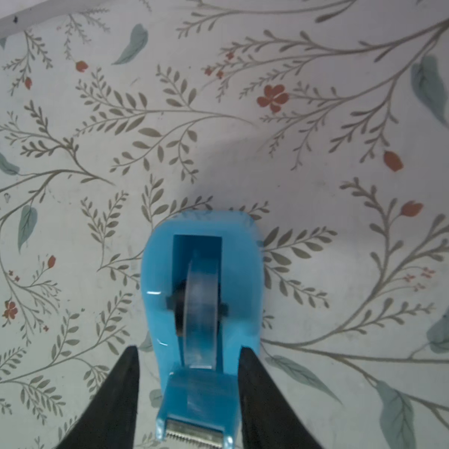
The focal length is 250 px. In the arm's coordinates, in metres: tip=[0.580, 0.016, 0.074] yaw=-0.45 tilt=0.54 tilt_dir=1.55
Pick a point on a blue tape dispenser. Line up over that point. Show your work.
Blue tape dispenser: pixel (202, 265)
Where the gripper would land: (195, 351)
Gap right in the image ≈ 0.002 m
Gap up in the image ≈ 0.033 m
Image right, in the arm's axes = (cos(yaw), sin(yaw)) = (cos(-0.45), sin(-0.45)) = (0.900, -0.435)
Image up, in the arm's axes = (-sin(yaw), cos(yaw)) = (0.435, 0.900)
Move = gap right × image right + gap up × image up = 0.002 × (0.900, -0.435) + 0.033 × (0.435, 0.900) = (0.016, 0.029) m
New position = tip + move = (0.580, 0.016) + (0.016, 0.029) = (0.596, 0.045) m
Length of the move = √(0.016² + 0.029²) = 0.033 m
Lined up to begin with (within 0.02 m)? 0.033 ≥ 0.02, so no
